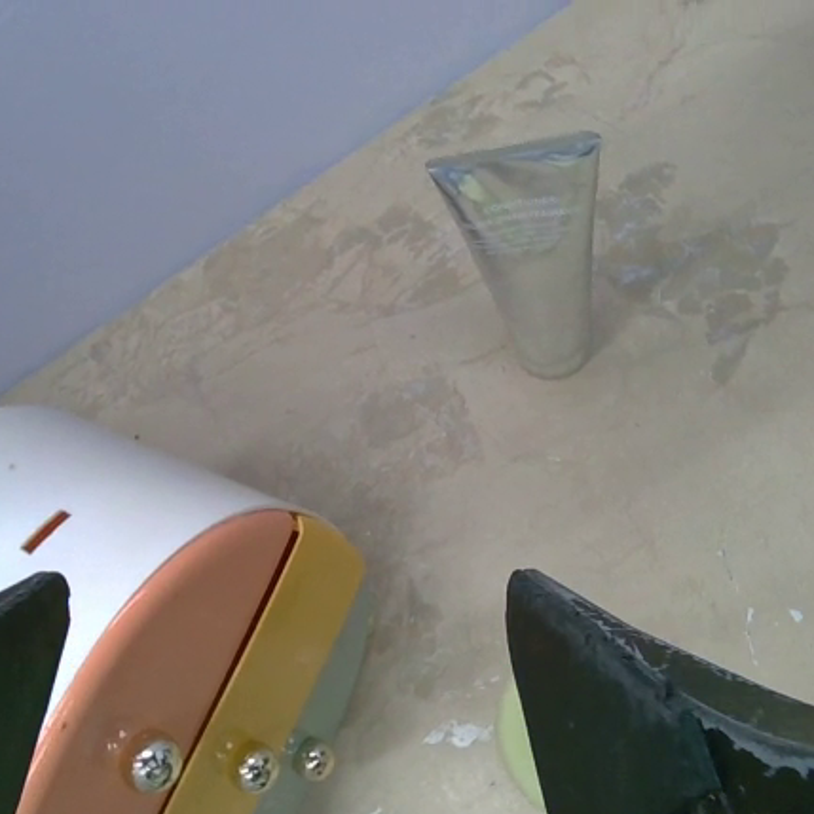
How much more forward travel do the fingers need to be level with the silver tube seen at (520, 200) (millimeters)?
242
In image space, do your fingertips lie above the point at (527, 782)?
yes
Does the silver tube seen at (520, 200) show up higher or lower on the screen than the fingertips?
higher
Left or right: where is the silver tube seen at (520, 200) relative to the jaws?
right
